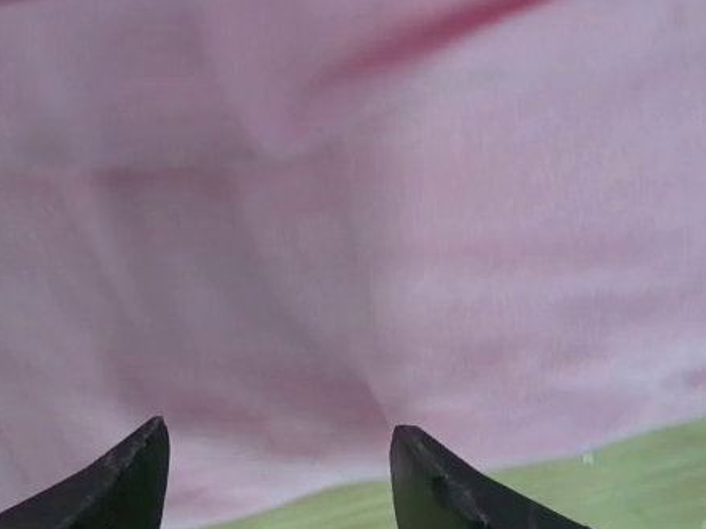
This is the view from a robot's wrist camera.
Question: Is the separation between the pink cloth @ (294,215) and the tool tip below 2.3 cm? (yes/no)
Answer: No

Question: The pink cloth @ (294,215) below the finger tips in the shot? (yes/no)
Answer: No

